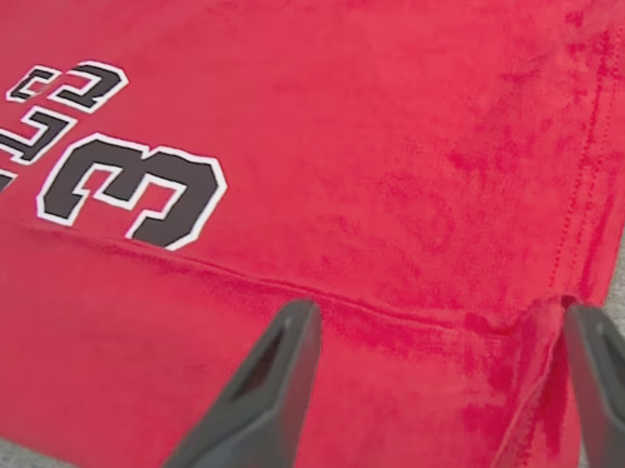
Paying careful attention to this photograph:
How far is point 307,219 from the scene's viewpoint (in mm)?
222

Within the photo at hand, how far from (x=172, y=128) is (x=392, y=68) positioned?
9.6 centimetres

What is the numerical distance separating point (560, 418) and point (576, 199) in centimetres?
7.0

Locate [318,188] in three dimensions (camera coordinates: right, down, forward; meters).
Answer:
(0.003, -0.016, 0.228)

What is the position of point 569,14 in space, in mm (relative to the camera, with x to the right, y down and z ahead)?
(99, -86, 230)

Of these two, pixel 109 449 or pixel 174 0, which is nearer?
pixel 109 449

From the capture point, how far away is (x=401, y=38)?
25.4cm

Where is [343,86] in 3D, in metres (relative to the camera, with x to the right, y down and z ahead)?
(0.013, -0.059, 0.251)

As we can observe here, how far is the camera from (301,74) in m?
0.264

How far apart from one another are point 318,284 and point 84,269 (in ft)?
0.306

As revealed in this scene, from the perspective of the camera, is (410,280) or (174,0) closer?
(410,280)

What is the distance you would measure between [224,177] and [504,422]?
14.3 centimetres

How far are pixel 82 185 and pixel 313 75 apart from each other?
106 mm

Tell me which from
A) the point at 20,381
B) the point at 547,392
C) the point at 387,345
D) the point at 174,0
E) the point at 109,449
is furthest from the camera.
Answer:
the point at 174,0

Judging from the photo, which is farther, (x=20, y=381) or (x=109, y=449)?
(x=20, y=381)

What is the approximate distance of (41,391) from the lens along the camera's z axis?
0.226m

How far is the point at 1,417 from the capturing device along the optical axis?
22.8 centimetres

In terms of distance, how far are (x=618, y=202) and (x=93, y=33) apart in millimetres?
269

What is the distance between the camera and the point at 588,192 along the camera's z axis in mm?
181

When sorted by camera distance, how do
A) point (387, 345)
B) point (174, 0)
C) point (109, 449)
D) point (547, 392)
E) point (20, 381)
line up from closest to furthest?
point (547, 392)
point (387, 345)
point (109, 449)
point (20, 381)
point (174, 0)

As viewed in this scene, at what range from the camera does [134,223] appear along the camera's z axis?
250mm

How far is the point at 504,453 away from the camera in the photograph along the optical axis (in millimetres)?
145

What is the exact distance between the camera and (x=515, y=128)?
0.670 feet
